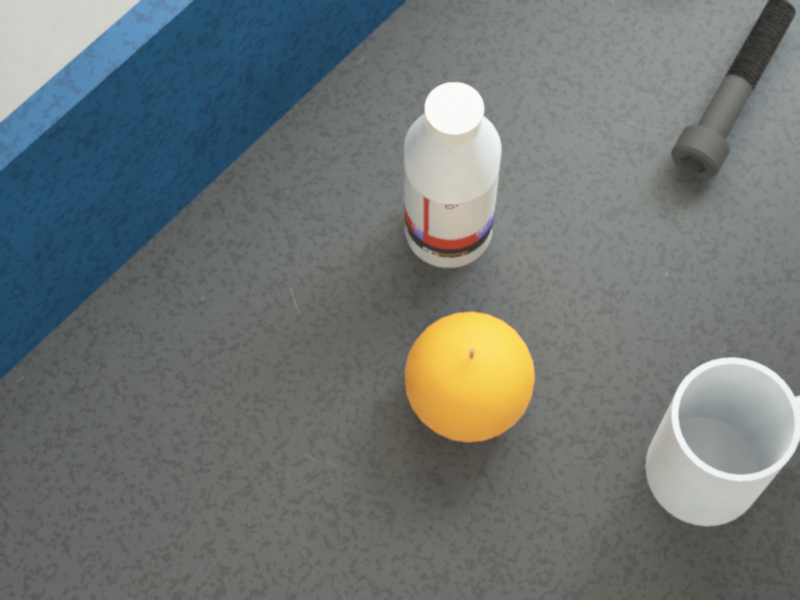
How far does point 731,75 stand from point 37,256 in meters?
0.428

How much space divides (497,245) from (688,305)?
0.389ft

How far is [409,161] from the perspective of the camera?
0.814 meters

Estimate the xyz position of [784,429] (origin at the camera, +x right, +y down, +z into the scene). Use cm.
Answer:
(20.1, 6.8, 78.9)

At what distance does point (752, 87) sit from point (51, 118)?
0.431 metres

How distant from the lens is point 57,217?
2.642 ft

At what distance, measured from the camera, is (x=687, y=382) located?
776mm

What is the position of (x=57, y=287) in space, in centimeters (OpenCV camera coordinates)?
(-19.4, -0.7, 85.9)

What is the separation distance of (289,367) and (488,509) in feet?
0.466

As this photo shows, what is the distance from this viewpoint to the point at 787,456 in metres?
0.761

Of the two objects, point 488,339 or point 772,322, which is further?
point 772,322

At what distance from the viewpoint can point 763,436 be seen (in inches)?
32.69

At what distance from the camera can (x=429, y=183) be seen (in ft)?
2.657

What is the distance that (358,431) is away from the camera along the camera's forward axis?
867 mm

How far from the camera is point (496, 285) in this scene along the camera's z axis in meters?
0.900

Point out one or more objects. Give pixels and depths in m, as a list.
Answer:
- bolt (732, 95): 0.918 m

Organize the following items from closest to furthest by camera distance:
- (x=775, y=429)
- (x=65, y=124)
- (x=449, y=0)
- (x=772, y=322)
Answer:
(x=65, y=124) < (x=775, y=429) < (x=772, y=322) < (x=449, y=0)

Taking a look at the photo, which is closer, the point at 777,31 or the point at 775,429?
the point at 775,429
